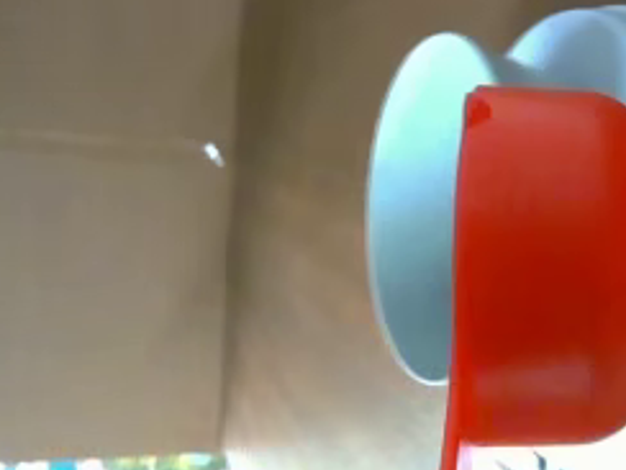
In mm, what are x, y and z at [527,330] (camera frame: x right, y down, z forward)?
(28, 12, 106)

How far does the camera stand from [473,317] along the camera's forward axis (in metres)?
0.105

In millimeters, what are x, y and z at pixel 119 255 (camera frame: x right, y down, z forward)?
(-232, 26, 1093)

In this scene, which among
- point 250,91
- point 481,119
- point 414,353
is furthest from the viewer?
point 250,91

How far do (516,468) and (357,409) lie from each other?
0.265m

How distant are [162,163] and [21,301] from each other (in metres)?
0.236

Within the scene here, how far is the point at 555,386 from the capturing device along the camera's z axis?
0.350 ft

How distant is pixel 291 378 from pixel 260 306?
14.5 centimetres

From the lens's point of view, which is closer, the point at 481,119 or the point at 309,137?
the point at 481,119

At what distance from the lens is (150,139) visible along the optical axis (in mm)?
1076

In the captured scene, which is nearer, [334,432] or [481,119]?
[481,119]

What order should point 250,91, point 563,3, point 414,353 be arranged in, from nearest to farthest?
1. point 414,353
2. point 563,3
3. point 250,91

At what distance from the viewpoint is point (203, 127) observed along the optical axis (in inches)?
42.75

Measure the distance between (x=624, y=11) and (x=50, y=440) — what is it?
1006 millimetres

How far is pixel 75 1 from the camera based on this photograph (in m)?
1.032

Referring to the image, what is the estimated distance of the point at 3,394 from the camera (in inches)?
43.14

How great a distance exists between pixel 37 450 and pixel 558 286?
3.638 feet

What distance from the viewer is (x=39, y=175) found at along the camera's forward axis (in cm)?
105.7

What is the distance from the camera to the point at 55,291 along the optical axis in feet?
3.559

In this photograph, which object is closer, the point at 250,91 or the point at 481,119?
the point at 481,119

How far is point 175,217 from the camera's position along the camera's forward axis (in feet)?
3.605

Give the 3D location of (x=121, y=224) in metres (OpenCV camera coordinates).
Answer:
(-0.228, -0.012, 1.088)

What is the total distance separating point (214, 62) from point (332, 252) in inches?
18.41
